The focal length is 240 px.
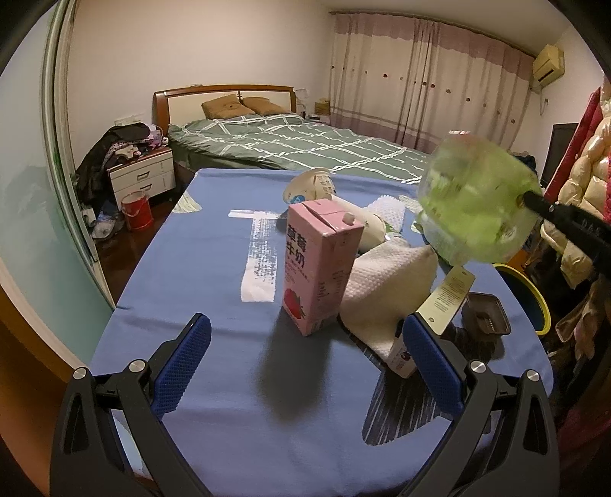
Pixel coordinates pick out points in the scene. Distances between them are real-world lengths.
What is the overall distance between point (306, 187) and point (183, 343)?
32.0cm

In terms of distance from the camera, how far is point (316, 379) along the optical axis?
19.3 centimetres

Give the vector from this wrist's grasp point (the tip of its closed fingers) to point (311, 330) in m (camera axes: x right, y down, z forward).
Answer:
(0.008, 0.043, 0.095)

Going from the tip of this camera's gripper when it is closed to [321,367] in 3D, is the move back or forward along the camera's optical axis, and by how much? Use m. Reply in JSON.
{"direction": "forward", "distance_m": 0.073}

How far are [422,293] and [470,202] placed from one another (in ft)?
0.365

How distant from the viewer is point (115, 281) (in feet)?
3.709

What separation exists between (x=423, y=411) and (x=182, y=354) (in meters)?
0.216

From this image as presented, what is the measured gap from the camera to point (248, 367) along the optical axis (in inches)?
7.71

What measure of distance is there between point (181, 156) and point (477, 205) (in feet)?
6.576

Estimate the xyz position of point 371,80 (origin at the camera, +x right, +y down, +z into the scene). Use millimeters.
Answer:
(970, -2444, 2590)

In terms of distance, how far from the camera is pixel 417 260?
0.222m

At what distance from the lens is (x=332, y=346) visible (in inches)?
8.79

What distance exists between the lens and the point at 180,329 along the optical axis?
0.705 ft

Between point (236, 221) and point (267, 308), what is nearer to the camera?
point (267, 308)

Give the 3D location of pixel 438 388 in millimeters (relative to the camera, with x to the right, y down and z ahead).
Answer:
(50, 51, 65)

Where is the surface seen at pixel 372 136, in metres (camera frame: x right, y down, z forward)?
(0.998, -1.658, 2.996)

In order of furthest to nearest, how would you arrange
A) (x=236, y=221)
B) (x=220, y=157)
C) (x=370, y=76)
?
(x=370, y=76) > (x=220, y=157) > (x=236, y=221)

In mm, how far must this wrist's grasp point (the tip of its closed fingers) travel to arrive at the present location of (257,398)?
109

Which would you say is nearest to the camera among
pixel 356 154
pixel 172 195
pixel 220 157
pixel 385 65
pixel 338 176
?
pixel 338 176

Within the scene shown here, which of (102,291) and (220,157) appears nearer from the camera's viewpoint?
(102,291)

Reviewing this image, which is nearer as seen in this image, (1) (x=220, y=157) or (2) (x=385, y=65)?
(1) (x=220, y=157)

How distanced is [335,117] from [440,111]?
62.93 inches

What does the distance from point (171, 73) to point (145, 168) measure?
104.3 cm

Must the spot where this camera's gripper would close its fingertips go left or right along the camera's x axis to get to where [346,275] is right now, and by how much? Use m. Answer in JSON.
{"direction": "right", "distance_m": 0.037}

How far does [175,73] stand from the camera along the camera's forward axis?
1.538m

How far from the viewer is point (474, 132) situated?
2085mm

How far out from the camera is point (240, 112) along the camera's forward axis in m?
2.056
